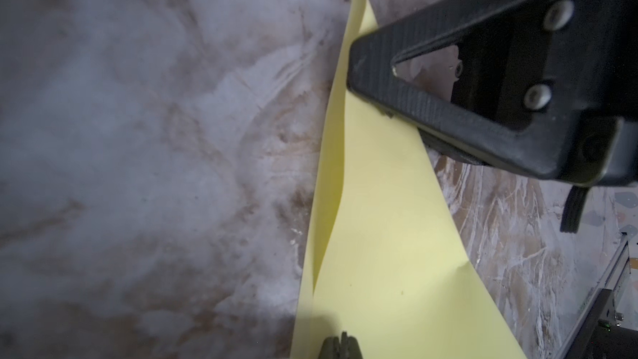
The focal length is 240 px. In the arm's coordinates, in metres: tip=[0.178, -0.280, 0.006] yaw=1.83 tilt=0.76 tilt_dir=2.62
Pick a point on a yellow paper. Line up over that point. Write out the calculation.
Yellow paper: at (393, 287)
Going straight down, the gripper lands at: (339, 345)
Gap right in the picture ≈ 0.028 m
Gap up in the picture ≈ 0.017 m
Picture right, in the arm's axes = (cos(yaw), sin(yaw)) = (cos(1.83), sin(1.83)) = (-0.256, 0.967)
Picture up, in the arm's axes = (-sin(yaw), cos(yaw)) = (-0.967, -0.256)
Move = gap right × picture right + gap up × picture up = 0.028 × (-0.256, 0.967) + 0.017 × (-0.967, -0.256) = (-0.024, 0.023) m
Goal = tip + move = (0.178, -0.280) + (-0.024, 0.023) = (0.154, -0.257) m
Length of the move = √((-0.024)² + 0.023²) = 0.033 m
Lined up already (within 0.02 m)? 0.033 ≥ 0.02, so no
